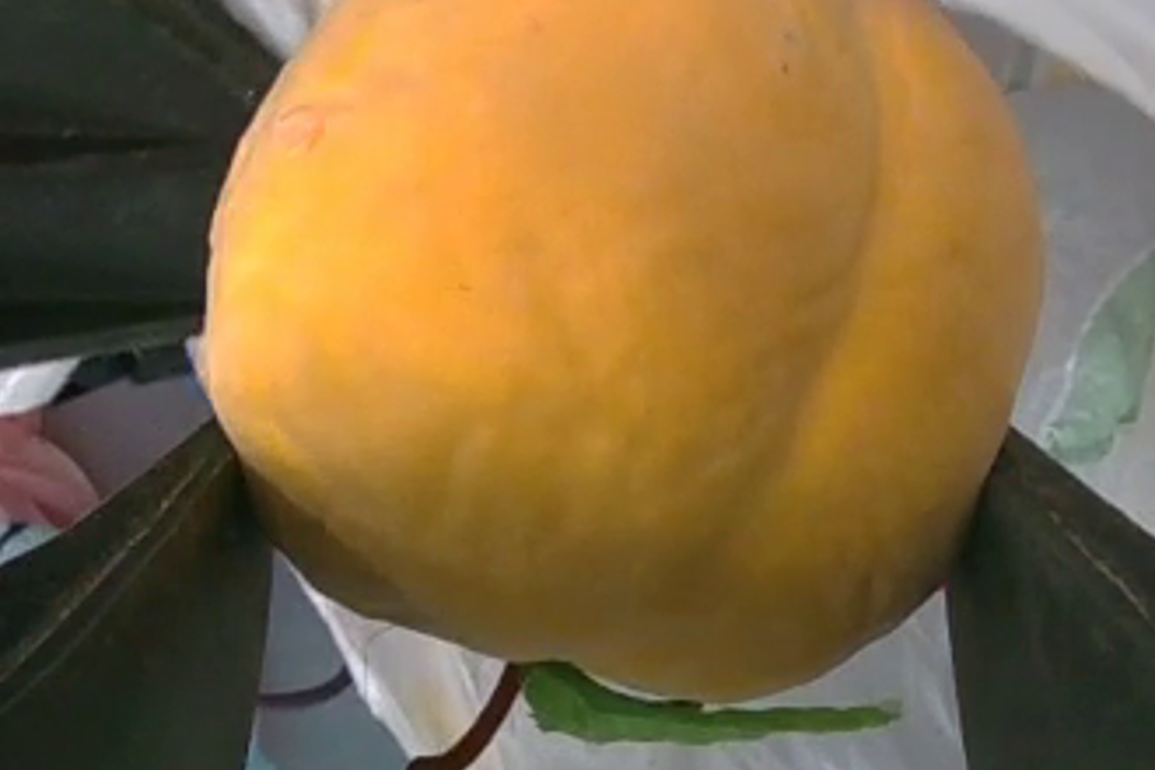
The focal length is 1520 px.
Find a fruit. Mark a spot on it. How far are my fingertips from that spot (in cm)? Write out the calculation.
Where the fingertips would meet: pixel (616, 441), depth ≈ 14.9 cm
Fruit: pixel (621, 302), depth ≈ 11.2 cm
Forward = object depth - fingertip depth = 11.2 - 14.9 = -3.7 cm
Right of the fingertips ≈ 0.1 cm
Down from the fingertips ≈ -1.5 cm
Total distance = √(forward² + right² + down²) = √((-3.7)² + 0.1² + (-1.5)²) = 4.0 cm
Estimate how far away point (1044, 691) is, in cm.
10.7
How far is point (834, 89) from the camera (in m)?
0.119
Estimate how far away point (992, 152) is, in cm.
12.5
